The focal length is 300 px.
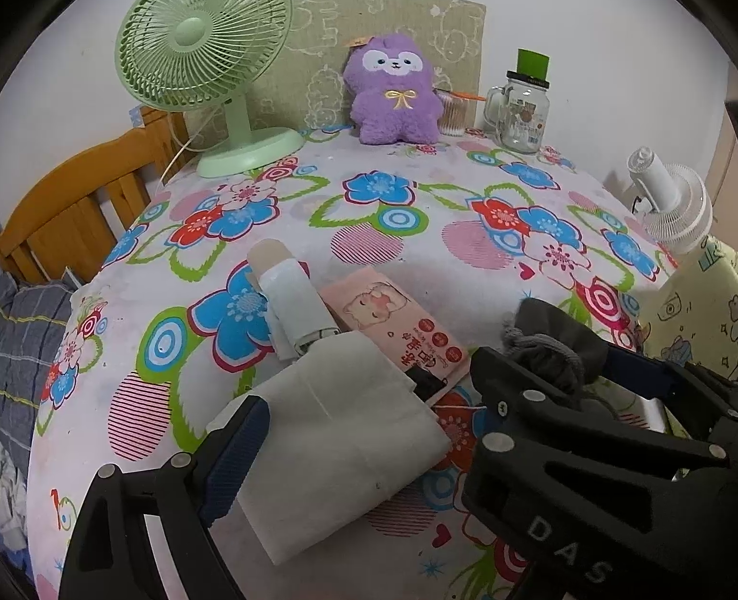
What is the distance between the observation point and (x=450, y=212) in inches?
9.83

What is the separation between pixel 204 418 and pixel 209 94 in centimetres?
33.7

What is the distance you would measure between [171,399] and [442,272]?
189 mm

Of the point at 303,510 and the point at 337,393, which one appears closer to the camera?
the point at 303,510

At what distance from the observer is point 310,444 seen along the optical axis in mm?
100

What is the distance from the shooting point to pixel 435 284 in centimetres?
18.8

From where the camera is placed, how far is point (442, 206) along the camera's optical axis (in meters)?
0.26

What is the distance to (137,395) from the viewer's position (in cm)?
13.3

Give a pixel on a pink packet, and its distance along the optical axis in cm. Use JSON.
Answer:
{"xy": [396, 321], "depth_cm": 15.7}

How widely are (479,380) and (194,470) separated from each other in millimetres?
106

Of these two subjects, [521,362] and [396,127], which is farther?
[396,127]

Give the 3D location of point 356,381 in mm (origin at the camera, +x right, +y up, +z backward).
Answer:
(-5, -32, -114)

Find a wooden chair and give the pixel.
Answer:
(75, 215)

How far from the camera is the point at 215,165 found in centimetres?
34.3

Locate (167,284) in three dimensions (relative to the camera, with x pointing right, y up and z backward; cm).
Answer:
(-16.2, 1.5, -19.8)

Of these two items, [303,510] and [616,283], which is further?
[616,283]

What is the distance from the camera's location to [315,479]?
0.09 meters

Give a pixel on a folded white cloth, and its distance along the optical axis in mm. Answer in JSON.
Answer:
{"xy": [343, 436], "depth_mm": 102}

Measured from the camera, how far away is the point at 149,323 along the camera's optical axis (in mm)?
170

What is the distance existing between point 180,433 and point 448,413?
139 millimetres
